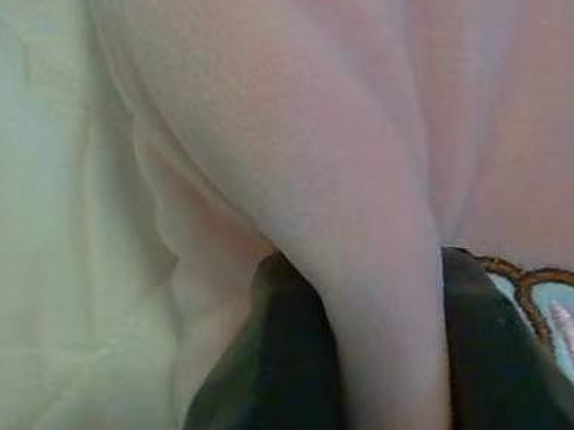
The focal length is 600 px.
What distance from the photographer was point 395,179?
68 mm

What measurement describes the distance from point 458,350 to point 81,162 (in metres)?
0.12

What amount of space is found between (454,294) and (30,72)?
0.441 feet

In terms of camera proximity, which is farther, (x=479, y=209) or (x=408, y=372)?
(x=479, y=209)

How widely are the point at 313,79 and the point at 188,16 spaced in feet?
0.05

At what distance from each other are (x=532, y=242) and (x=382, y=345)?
4.7 cm

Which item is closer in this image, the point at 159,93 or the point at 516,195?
the point at 159,93

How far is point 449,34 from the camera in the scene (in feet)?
0.31

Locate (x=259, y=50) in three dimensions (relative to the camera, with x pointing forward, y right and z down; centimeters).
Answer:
(6.9, -0.3, -1.9)

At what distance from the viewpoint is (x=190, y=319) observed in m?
0.12

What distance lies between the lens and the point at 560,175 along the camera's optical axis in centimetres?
9.8

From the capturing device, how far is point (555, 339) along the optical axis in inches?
3.53

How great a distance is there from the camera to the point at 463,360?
0.198 ft

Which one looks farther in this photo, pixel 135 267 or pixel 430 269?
pixel 135 267

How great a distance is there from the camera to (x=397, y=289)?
0.206 ft

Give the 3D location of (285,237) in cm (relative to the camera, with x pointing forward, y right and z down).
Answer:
(6.7, 0.0, 0.3)

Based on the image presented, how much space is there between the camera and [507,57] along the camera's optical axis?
0.325 ft

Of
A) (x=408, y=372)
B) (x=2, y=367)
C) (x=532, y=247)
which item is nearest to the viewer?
(x=408, y=372)

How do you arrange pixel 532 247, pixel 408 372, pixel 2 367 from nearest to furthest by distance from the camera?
pixel 408 372 < pixel 532 247 < pixel 2 367

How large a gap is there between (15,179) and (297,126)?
0.350ft

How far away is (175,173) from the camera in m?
0.10

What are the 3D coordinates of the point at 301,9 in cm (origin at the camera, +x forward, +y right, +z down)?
(7.5, 0.2, -2.6)
